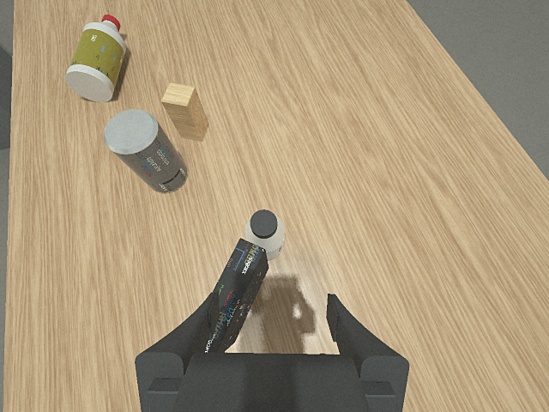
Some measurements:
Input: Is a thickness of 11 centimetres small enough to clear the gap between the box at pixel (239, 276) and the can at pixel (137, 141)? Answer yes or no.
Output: yes
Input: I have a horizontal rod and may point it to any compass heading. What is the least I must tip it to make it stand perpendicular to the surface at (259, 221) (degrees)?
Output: 90
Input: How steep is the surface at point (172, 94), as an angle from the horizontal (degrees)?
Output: 0
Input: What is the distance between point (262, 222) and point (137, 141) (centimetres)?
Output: 18
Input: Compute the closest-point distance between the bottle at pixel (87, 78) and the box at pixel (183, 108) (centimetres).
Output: 14
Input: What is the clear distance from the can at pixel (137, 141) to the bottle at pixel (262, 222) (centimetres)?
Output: 14
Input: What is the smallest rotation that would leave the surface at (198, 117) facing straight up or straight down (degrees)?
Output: 90
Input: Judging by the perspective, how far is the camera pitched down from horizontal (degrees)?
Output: 69
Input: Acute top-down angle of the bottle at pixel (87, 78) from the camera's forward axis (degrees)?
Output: 2
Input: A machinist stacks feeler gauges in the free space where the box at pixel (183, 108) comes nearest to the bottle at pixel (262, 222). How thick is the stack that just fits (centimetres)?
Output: 19
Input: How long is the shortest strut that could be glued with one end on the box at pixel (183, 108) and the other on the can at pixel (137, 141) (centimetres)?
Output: 4
